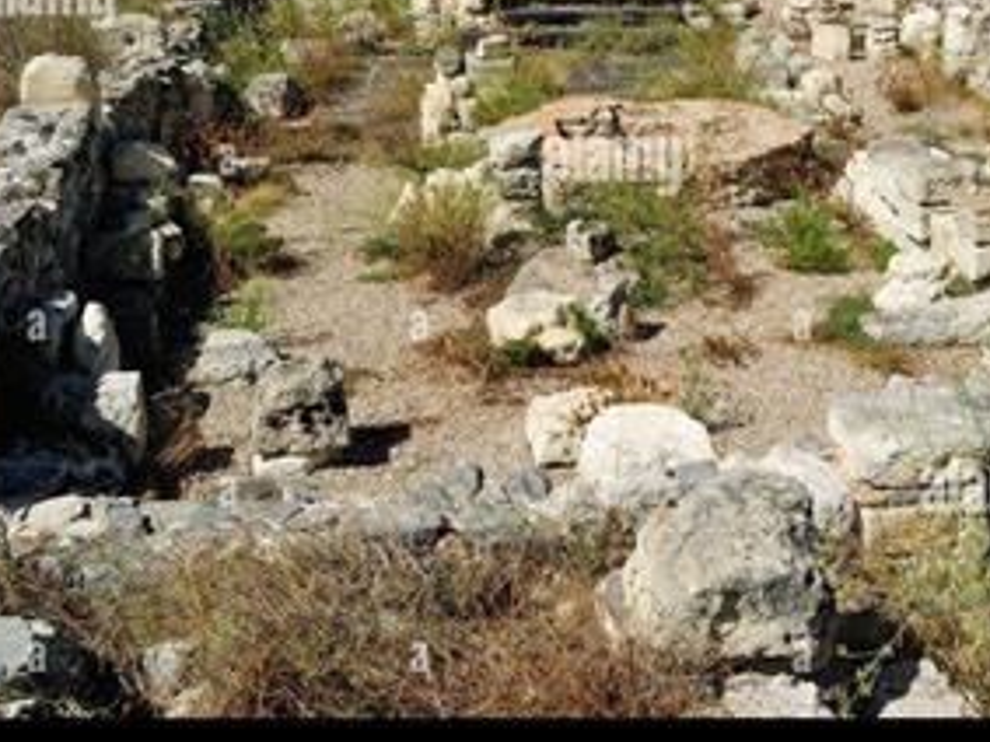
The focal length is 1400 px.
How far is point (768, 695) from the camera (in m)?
3.463
